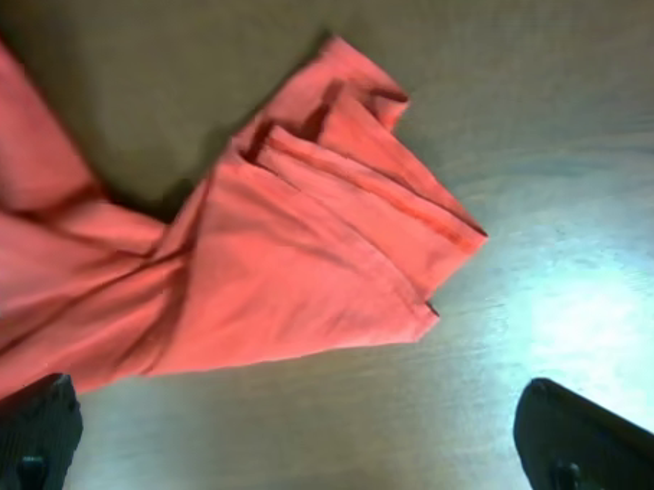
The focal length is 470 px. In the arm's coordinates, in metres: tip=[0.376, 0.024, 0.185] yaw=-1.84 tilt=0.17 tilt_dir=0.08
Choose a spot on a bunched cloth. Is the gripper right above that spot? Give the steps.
Bunched cloth: pixel (301, 245)
Spot straight below the gripper: (317, 204)
Offset right in the image ≈ -0.009 m
Offset up in the image ≈ -0.025 m
Image right, in the arm's axes = (cos(yaw), sin(yaw)) = (cos(-1.84), sin(-1.84)) = (-0.266, -0.964)
Image up, in the arm's axes = (-sin(yaw), cos(yaw)) = (0.964, -0.266)
Move = offset right · image right + offset up · image up = -0.009 · (-0.266, -0.964) + (-0.025) · (0.964, -0.266) = (-0.022, 0.015) m
Target = tip + move = (0.376, 0.024) + (-0.022, 0.015) = (0.354, 0.039) m
Length of the move = √((-0.022)² + 0.015²) = 0.027 m
Lined up (within 0.02 m)? 0.027 ≥ 0.02, so no
